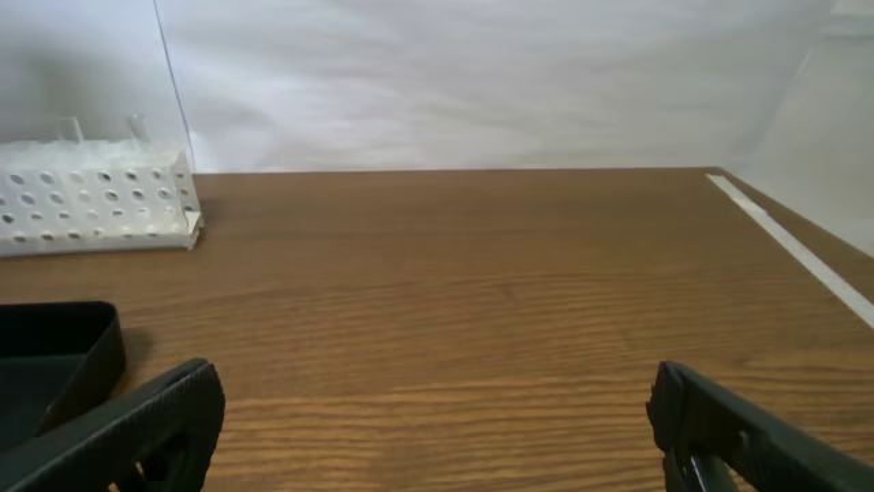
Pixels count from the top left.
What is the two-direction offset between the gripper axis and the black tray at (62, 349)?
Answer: 26.9 centimetres to the left, 13.8 centimetres down
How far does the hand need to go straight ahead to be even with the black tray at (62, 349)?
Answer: 16.6 centimetres
